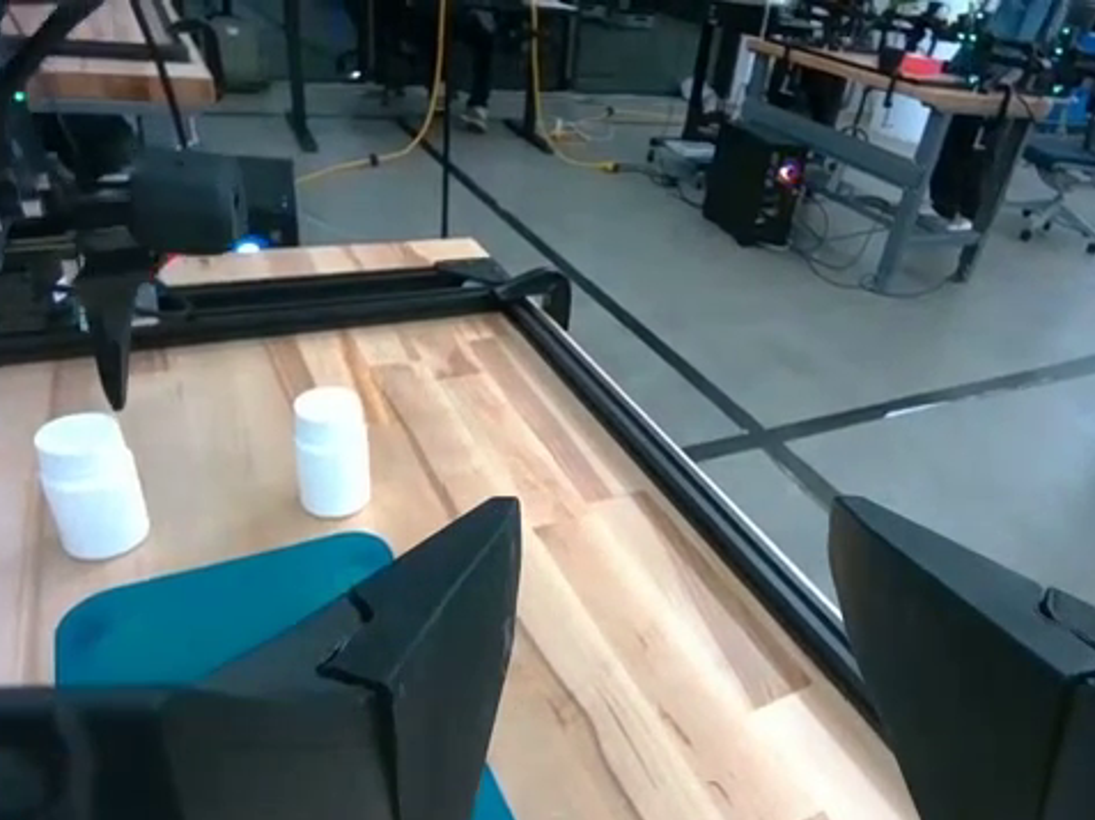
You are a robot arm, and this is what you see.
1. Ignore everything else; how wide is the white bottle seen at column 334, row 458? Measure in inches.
1.5 inches, roughly.
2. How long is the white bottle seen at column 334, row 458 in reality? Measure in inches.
Somewhere around 3.1 inches.
